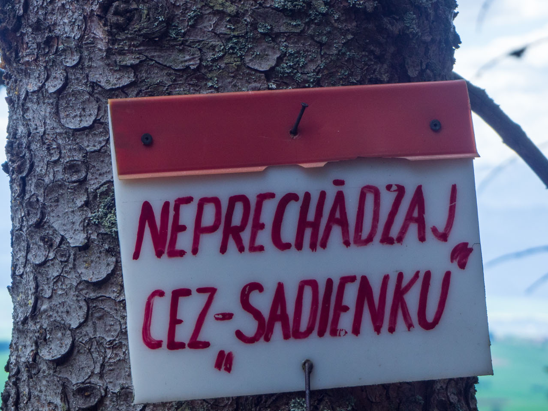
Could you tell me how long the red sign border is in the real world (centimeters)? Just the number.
28.0
